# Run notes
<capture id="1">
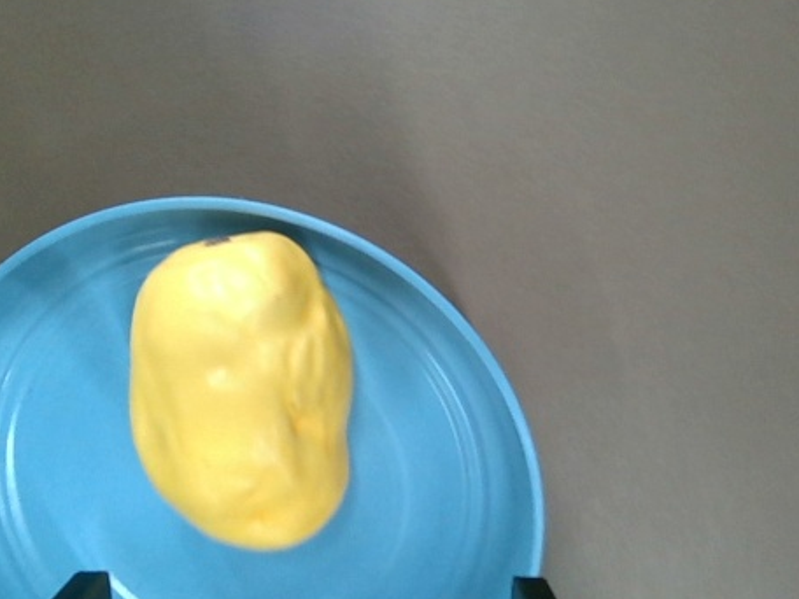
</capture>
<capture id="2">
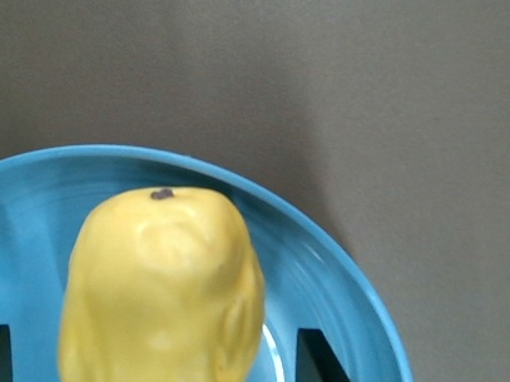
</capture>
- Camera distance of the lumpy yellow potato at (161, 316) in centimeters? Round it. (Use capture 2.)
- Around 12 cm
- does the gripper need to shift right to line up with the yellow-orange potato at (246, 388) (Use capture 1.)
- No
